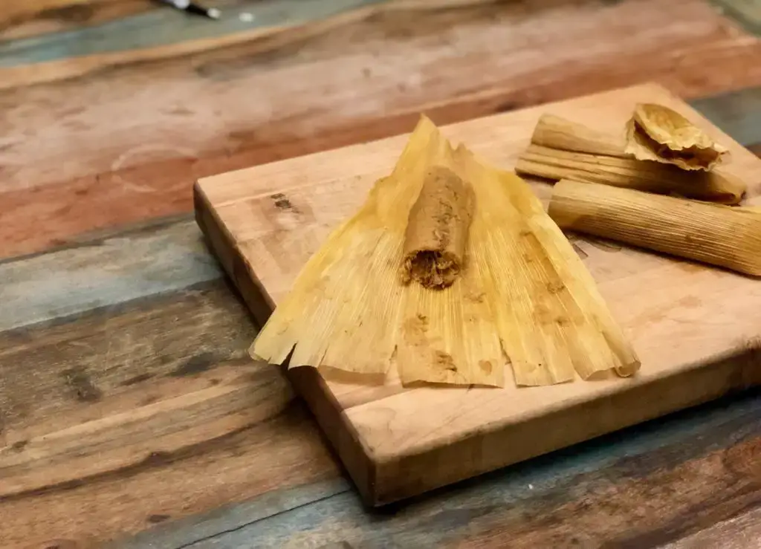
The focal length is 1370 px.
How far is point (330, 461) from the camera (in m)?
0.69
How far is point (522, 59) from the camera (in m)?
1.02
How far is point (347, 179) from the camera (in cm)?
80.1
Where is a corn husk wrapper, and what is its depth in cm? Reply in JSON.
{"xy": [464, 315], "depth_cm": 70.6}
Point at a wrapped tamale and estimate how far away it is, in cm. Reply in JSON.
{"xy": [615, 165], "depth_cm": 78.6}
